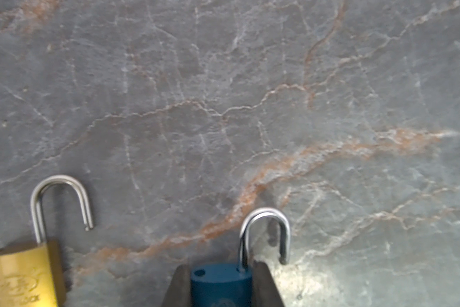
If the arm adds an item to the left end of the row formed by the brass padlock at (20, 268) and the small blue padlock at (219, 281), which one does it go next to, the small blue padlock at (219, 281) or the brass padlock at (20, 268)?
1: the brass padlock
2: the small blue padlock
Answer: 1
From the camera's viewpoint, should the brass padlock at (20, 268) be moved left or right to close the sideways gap to the small blue padlock at (219, 281)?
1: left
2: right
Answer: 2
